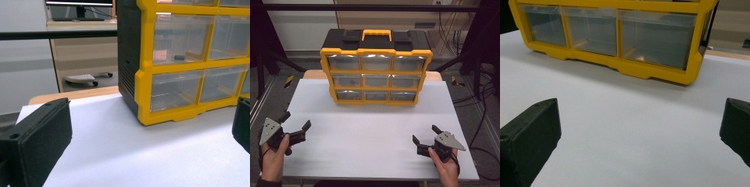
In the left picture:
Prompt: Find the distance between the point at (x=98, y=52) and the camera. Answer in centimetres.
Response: 143.0 cm

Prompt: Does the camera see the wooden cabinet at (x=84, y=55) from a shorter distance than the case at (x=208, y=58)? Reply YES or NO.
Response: NO

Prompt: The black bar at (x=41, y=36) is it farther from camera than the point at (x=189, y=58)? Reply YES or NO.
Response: YES

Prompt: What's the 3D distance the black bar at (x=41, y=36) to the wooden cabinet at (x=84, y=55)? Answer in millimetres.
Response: 466 mm

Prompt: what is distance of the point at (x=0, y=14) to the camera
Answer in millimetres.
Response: 1091 mm

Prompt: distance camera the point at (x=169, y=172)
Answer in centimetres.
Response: 23.4 cm

